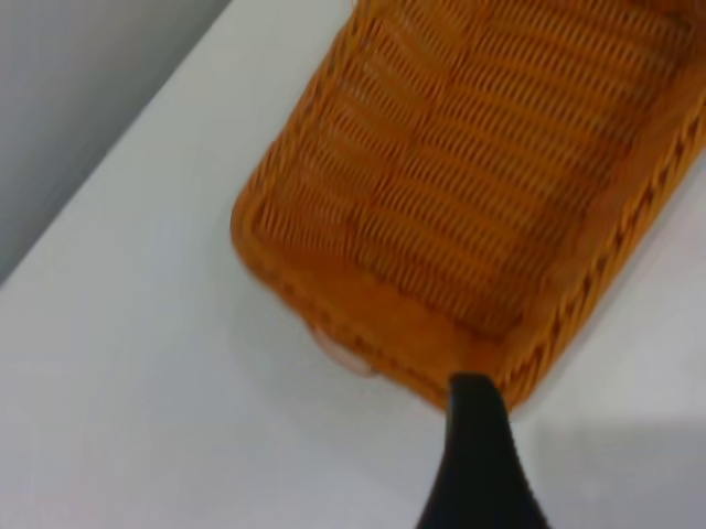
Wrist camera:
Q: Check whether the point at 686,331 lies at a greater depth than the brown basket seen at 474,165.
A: no
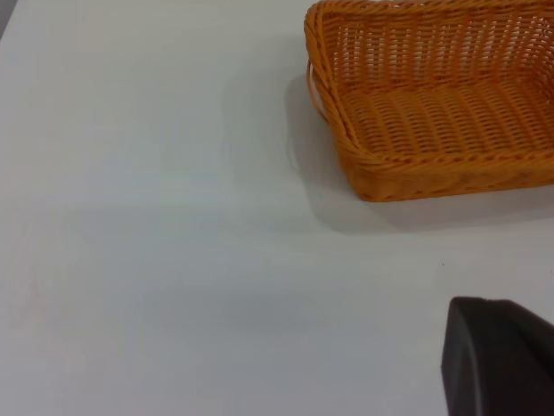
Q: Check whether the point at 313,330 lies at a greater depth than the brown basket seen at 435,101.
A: no
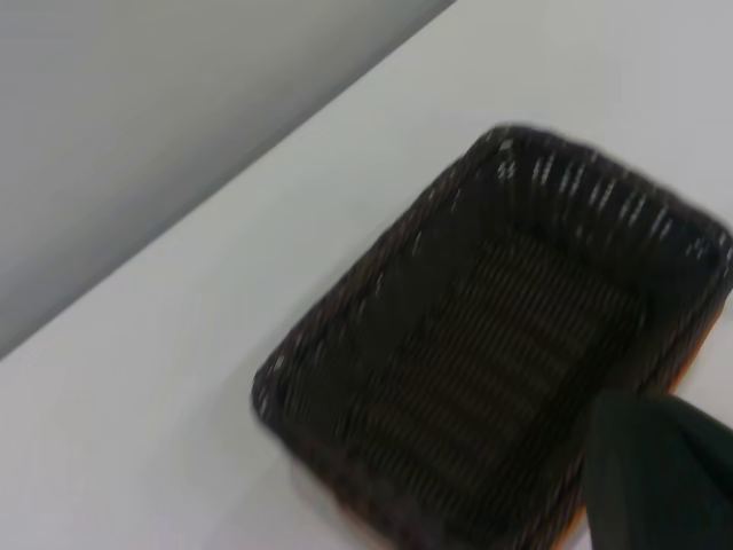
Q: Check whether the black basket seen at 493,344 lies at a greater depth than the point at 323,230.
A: no
